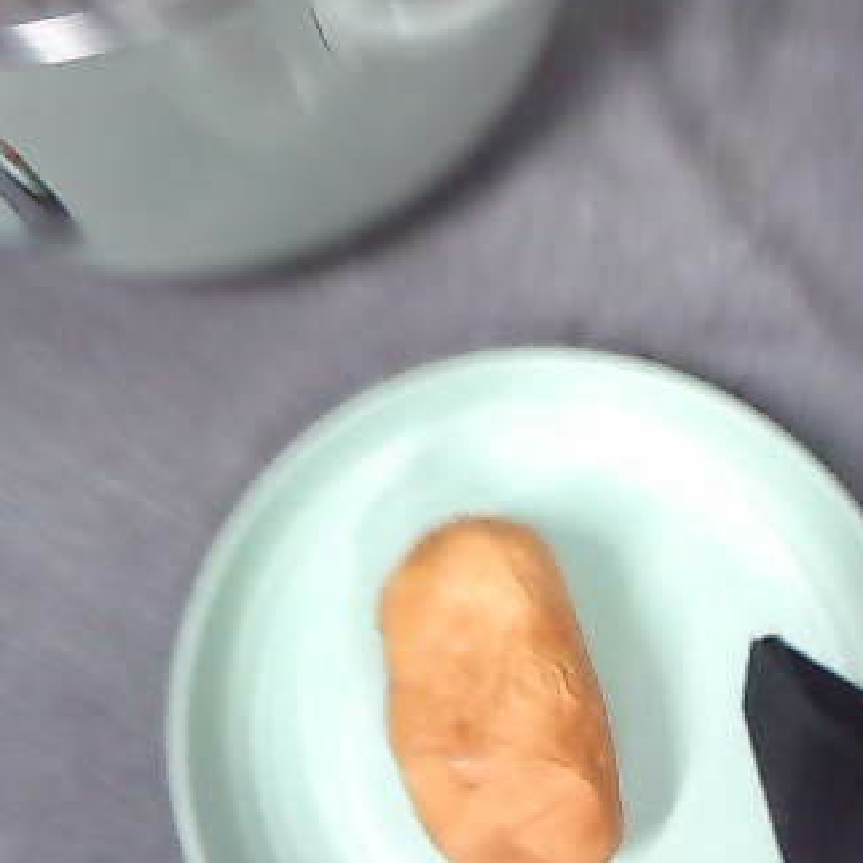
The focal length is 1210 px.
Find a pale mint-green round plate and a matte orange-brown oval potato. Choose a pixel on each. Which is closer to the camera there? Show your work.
Pale mint-green round plate: pixel (700, 534), depth ≈ 34.1 cm
Matte orange-brown oval potato: pixel (497, 716), depth ≈ 29.0 cm
Comparison: 29.0 < 34.1
Closer: matte orange-brown oval potato
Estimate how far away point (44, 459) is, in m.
0.408
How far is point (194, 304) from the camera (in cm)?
41.5
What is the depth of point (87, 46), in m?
0.288
